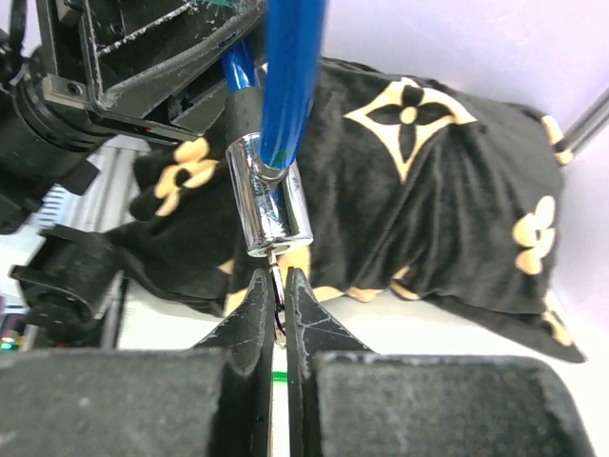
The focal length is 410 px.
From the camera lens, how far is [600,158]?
2.324 feet

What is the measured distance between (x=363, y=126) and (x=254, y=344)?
1.426 feet

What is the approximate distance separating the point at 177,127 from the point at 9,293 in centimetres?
28.2

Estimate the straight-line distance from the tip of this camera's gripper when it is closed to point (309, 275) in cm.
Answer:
31.8

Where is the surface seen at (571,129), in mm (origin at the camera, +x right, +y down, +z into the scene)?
(468, -175, 739)

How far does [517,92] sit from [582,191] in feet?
0.715

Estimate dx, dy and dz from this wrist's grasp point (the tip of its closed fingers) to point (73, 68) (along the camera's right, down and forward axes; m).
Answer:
(-0.094, -0.089, 0.028)

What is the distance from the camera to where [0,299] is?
1.486 ft

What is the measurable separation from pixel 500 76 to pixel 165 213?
54.4 cm

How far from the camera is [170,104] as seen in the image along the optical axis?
190mm

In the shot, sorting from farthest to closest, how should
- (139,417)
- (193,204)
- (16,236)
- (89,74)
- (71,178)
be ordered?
(193,204) → (16,236) → (71,178) → (89,74) → (139,417)

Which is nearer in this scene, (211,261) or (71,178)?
(71,178)

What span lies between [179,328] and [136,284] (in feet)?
0.276

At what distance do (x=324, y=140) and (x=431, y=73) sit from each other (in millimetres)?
276

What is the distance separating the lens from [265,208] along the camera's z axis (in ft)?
0.434

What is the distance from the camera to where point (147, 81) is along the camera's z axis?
0.532ft

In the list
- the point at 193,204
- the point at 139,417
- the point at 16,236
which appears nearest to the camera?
the point at 139,417

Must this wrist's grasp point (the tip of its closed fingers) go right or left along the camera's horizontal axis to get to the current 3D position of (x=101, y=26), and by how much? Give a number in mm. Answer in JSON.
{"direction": "left", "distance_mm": 81}

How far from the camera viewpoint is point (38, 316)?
0.365m

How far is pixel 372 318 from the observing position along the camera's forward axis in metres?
0.595

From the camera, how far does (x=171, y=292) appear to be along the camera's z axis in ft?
1.603

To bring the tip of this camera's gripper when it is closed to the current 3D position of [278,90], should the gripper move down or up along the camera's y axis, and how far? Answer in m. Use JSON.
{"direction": "up", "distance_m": 0.049}

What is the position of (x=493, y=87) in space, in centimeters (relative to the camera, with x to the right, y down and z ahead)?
(29.8, -22.4, 66.2)

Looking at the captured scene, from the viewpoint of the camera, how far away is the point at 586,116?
717 millimetres

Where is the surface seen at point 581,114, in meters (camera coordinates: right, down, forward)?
(0.474, -0.195, 0.721)

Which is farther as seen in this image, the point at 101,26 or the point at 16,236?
the point at 16,236

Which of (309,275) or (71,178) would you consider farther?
(309,275)
